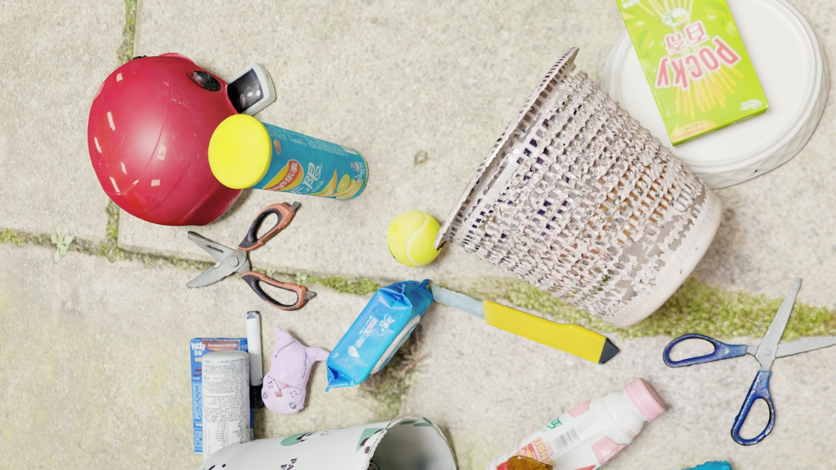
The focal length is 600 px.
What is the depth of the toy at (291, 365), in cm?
76.9
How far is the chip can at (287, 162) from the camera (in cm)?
66.6
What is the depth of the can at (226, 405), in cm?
76.2
